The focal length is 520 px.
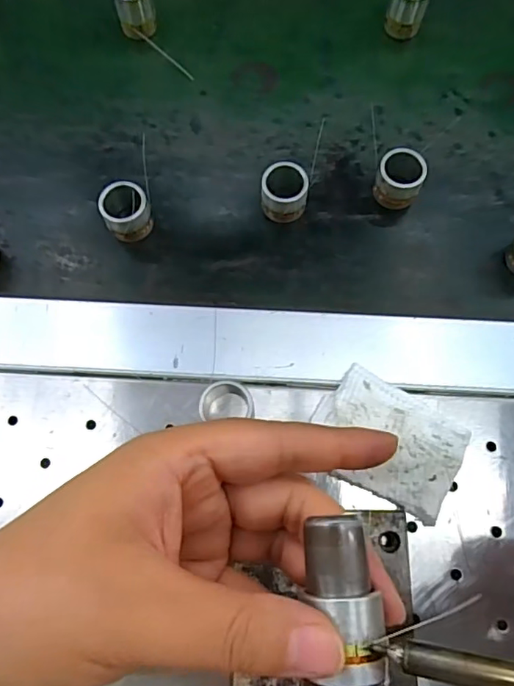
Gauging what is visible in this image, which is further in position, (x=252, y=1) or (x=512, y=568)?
(x=252, y=1)

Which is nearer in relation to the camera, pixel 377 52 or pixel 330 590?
pixel 330 590

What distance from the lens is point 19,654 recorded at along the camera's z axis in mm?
142

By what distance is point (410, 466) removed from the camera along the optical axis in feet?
0.818

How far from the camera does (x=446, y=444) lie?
25.1cm

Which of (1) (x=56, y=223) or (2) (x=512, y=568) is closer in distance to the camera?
(2) (x=512, y=568)

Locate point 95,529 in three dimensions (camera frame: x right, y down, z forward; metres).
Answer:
(-0.048, 0.055, 0.156)

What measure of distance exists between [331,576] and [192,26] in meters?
0.342

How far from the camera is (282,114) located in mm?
322

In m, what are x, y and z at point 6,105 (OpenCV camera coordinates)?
(-0.159, -0.150, 0.332)

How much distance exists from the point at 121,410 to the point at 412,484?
5.79 inches

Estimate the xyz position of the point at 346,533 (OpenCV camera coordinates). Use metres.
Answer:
(0.027, 0.058, 0.160)

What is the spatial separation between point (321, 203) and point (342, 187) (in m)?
0.017

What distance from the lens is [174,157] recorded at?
1.035 feet

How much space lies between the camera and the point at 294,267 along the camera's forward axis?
29.2 centimetres

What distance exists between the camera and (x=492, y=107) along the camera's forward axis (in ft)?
1.058

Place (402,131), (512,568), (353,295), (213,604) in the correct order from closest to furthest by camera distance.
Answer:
1. (213,604)
2. (512,568)
3. (353,295)
4. (402,131)

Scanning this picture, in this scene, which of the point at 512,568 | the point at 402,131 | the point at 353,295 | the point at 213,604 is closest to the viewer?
the point at 213,604

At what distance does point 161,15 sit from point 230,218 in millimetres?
162

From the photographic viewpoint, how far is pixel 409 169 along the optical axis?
0.284 metres

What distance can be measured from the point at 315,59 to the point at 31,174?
7.49 inches

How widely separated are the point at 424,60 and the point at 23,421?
0.324m

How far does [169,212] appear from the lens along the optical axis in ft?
1.001
